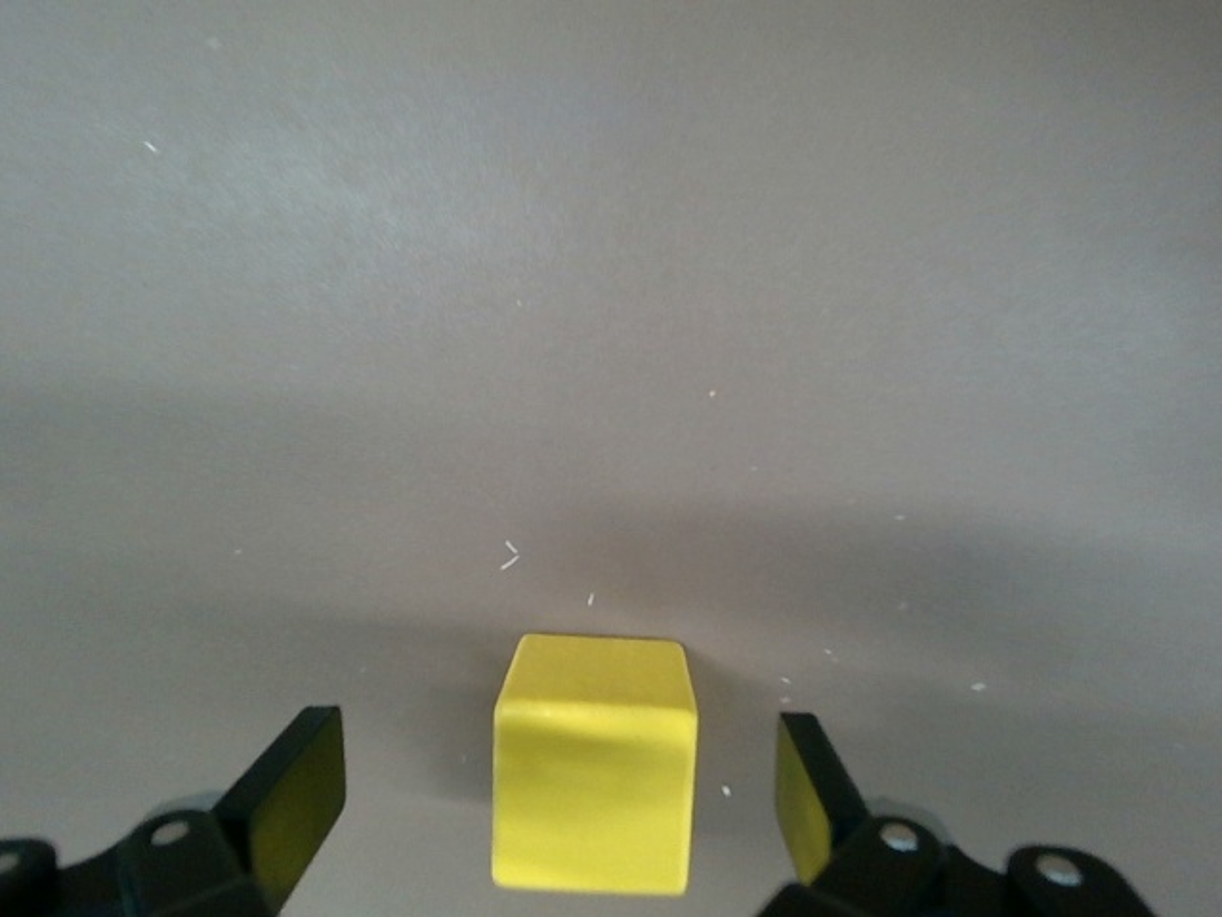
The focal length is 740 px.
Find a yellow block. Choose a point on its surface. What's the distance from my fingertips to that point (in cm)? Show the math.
Where the fingertips would meet: pixel (567, 730), depth ~ 16.4 cm
Yellow block: pixel (594, 789), depth ~ 18.1 cm
Ahead = object depth - fingertip depth = 18.1 - 16.4 = 1.7 cm
Right of the fingertips ~ 0.6 cm
Down from the fingertips ~ 2.1 cm
Straight-line distance = sqrt(ahead**2 + right**2 + down**2) = sqrt(1.7**2 + 0.6**2 + 2.1**2) = 2.8 cm
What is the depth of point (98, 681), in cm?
23.4
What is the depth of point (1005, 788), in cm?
22.7
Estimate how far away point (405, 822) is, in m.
0.237
